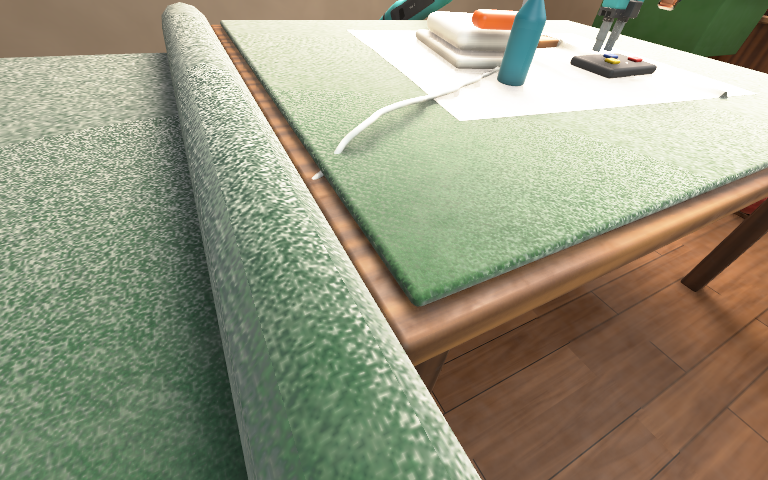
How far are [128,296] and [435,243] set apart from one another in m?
0.319

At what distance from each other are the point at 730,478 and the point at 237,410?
1392 mm

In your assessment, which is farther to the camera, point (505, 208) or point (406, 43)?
point (406, 43)

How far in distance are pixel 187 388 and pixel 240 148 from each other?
9.18 inches

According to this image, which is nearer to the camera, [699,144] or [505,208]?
[505,208]

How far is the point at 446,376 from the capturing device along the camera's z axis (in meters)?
1.073

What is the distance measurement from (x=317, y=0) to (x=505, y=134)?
2.669 meters

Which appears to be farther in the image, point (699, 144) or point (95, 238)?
point (699, 144)

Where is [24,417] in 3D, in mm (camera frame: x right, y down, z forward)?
(-270, 133, 250)

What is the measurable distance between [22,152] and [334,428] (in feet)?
2.176

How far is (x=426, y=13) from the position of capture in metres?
1.386

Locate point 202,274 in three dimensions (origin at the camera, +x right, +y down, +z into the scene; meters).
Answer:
(-0.198, 0.038, 0.363)

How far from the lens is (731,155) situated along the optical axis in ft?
1.982

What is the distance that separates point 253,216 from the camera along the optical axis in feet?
0.913

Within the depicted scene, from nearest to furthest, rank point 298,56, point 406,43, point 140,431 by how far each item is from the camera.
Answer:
point 140,431
point 298,56
point 406,43

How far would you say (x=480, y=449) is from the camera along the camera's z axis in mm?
926

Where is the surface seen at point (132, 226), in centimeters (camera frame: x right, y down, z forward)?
(-30.9, -1.7, 40.8)

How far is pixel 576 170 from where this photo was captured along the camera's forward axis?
0.511 meters

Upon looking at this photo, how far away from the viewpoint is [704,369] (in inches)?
46.15

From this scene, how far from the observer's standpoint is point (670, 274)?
4.984ft

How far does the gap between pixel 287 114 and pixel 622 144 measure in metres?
0.598

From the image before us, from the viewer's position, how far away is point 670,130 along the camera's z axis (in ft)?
2.199

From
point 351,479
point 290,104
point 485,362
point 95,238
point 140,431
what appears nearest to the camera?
point 351,479
